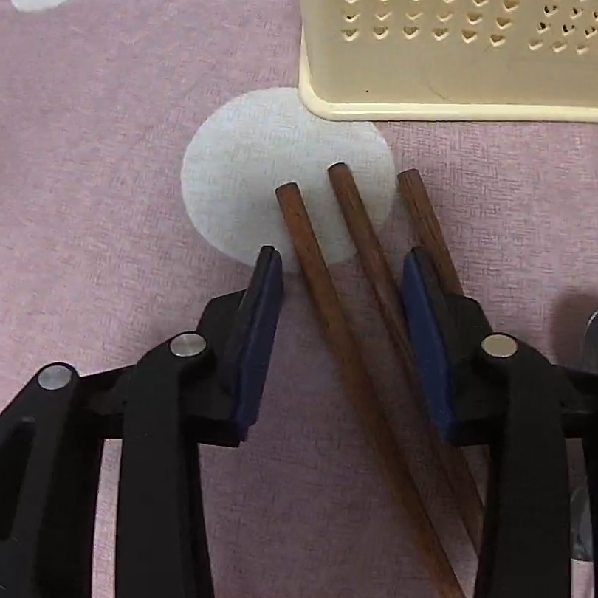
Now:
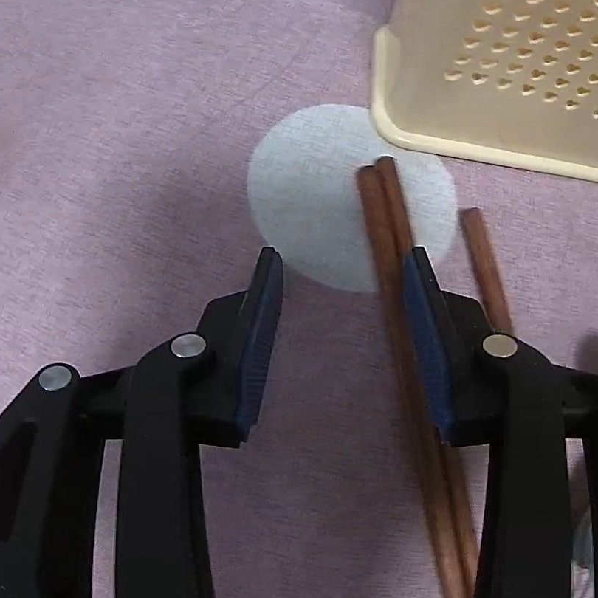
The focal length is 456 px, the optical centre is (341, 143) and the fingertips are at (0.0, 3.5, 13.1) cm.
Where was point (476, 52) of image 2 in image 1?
[362, 4]
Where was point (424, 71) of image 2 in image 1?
[325, 37]
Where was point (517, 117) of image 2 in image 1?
[442, 65]
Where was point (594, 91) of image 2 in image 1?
[516, 19]
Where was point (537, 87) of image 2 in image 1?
[449, 28]
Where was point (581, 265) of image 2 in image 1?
[552, 216]
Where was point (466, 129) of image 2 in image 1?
[393, 89]
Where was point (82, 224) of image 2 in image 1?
[43, 240]
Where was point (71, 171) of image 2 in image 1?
[33, 195]
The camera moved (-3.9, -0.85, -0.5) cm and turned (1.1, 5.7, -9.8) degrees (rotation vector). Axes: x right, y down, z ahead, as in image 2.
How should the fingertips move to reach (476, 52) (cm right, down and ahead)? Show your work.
In image 1: (362, 4)
Lens distortion: small
Without the rotation = (362, 4) rotated by (-1.1, -5.7, 9.8) degrees = (339, 15)
Parallax in x = 339 - 476 = -137 px
Pixels from centre = 339 - 341 = -2 px
Depth = (focal length * move right - pixels from centre * move ahead) / parallax = (456 * (-3.9) - (-2) * (-0.5)) / (-137) = (-1778.4 - 1) / (-137) = -1779.4 / (-137) = 13.0 cm
Right of the camera: about 4.0 cm
Down from the camera: about -2.7 cm
From the fingertips = (right, down, depth) - fingertips = (4.0, -2.7, 13.0) - (0.0, 3.5, 13.1) = (4.0, -6.2, -0.1) cm
Between the fingers? no
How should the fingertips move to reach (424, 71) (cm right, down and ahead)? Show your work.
In image 1: (325, 37)
Lens distortion: small
Without the rotation = (325, 37) rotated by (-1.1, -5.7, 9.8) degrees = (297, 40)
Parallax in x = 297 - 424 = -127 px
Pixels from centre = 297 - 341 = -44 px
Depth = (focal length * move right - pixels from centre * move ahead) / parallax = (456 * (-3.9) - (-44) * (-0.5)) / (-127) = (-1778.4 - 22) / (-127) = -1800.4 / (-127) = 14.2 cm
Right of the camera = (x - centre x) * depth / focal length = (424 - 341) * 14.2 / 456 = 2.6 cm
Down from the camera = (y - centre y) * depth / focal length = (71 - 143) * 14.2 / 456 = -2.2 cm
From the fingertips = (right, down, depth) - fingertips = (2.6, -2.2, 14.2) - (0.0, 3.5, 13.1) = (2.6, -5.7, 1.1) cm
Between the fingers? no
